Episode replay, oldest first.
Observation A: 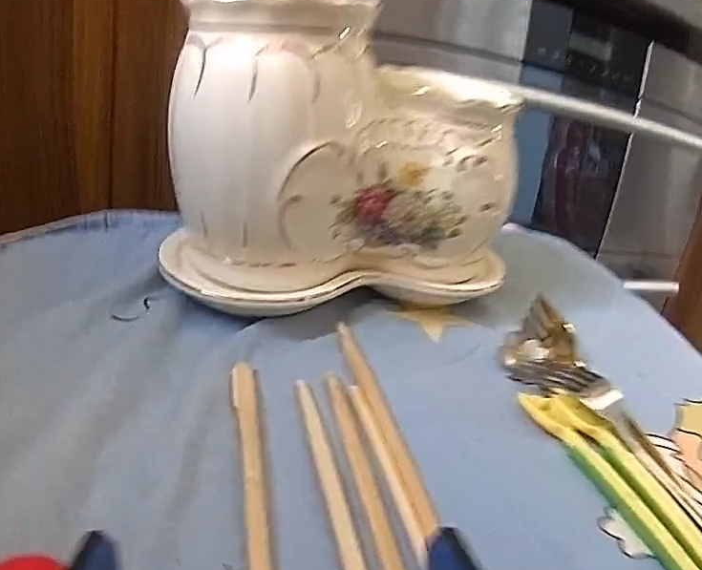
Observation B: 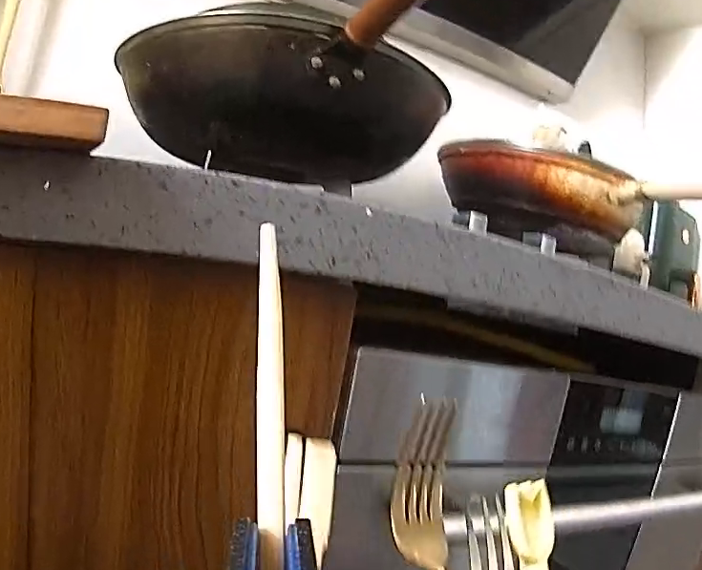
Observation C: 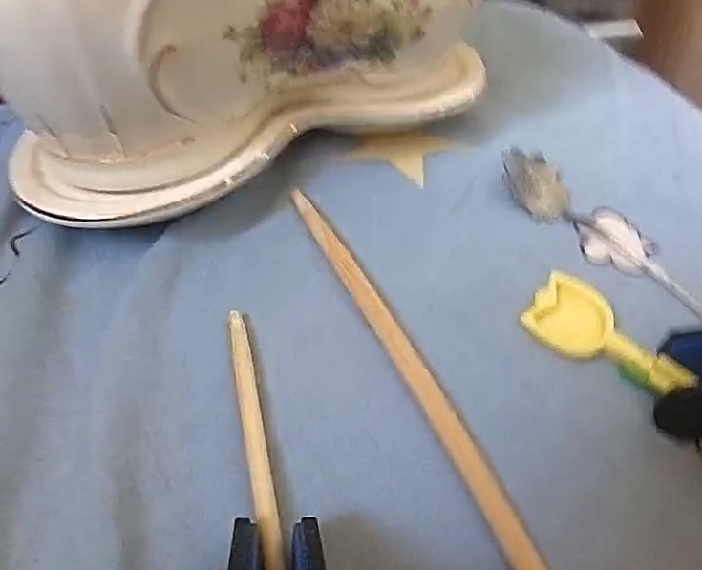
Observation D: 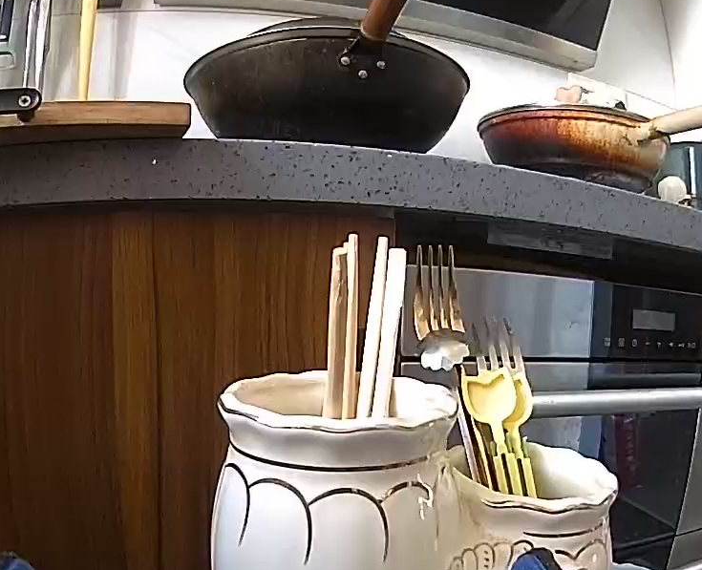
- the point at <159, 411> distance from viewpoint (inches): 16
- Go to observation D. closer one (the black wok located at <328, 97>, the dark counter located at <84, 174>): dark counter
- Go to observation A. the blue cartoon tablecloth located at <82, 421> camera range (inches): 7
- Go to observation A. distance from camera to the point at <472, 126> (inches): 10
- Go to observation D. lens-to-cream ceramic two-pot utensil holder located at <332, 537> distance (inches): 7
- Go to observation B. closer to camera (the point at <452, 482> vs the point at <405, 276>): point at <405, 276>
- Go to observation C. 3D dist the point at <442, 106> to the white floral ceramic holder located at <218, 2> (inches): 4
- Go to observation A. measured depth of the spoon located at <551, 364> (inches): 11
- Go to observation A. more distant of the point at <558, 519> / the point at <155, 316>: point at <155, 316>
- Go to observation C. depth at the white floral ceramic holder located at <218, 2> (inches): 5
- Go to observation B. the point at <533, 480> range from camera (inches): 18
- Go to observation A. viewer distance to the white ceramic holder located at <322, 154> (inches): 9
